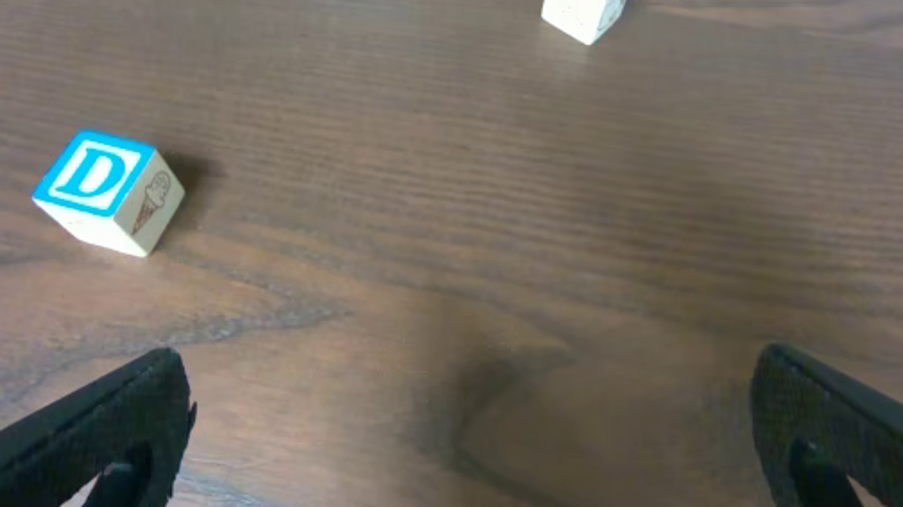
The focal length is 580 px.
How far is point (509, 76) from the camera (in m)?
0.266
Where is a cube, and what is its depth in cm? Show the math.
Pixel: (110, 192)
Edge pixels: (82, 239), (139, 143)
Span in the image = √((139 - 82)² + (239 - 143)²) = 112 px
Physical span ≈ 3.9 cm
Distance = focal length × physical span / span in the image = 580 × 3.9 / 112 = 20.2 cm
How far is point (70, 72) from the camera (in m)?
0.255
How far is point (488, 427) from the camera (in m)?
0.188
